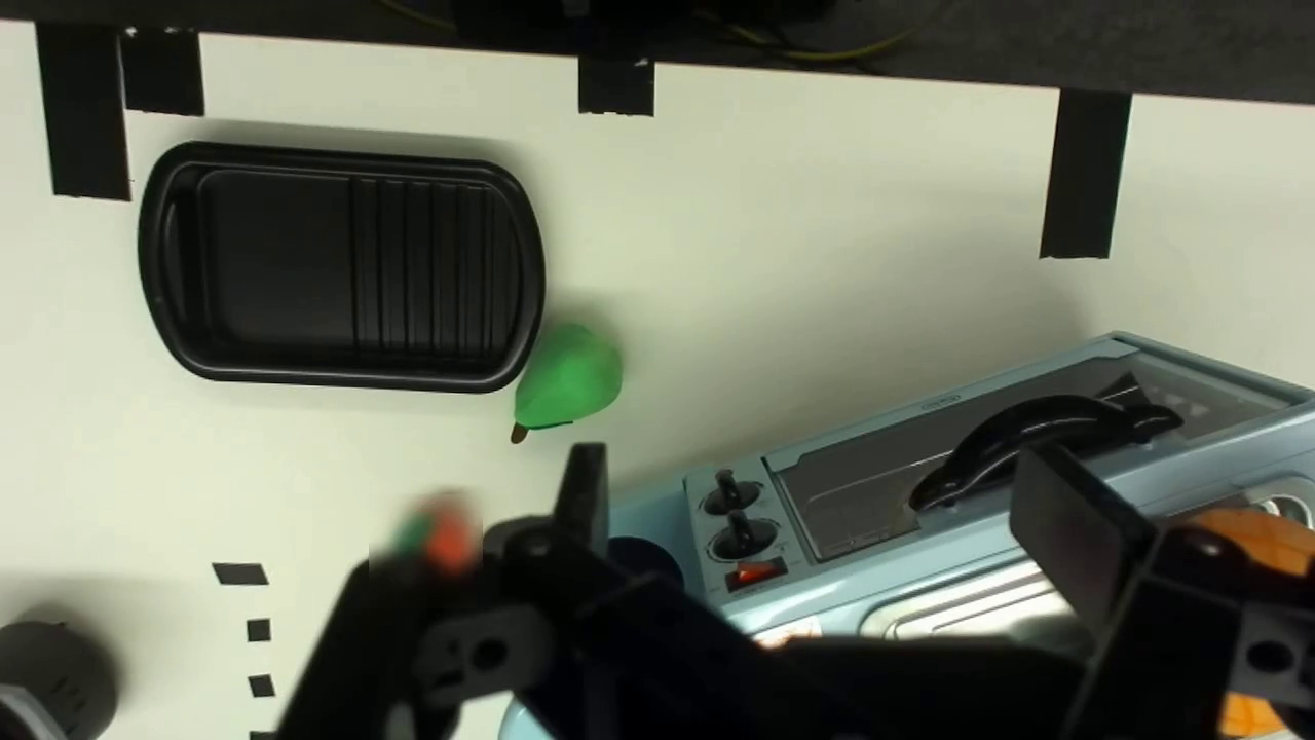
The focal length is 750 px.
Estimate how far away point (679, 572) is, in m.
0.53
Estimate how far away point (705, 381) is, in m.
0.55
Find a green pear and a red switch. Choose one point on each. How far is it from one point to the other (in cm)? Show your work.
Green pear: pixel (569, 381), depth ≈ 48.8 cm
Red switch: pixel (754, 572), depth ≈ 38.0 cm
Gap across the image ≈ 14.3 cm
Depth gap = 48.8 - 38.0 = 10.8 cm
Straight-line distance = √(gap across the image² + depth gap²) = √(14.3² + 10.8²) = 17.9 cm
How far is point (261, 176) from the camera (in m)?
0.50
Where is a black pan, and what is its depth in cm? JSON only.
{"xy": [278, 262], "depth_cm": 51.0}
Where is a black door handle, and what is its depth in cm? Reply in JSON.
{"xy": [1039, 414], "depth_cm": 37.0}
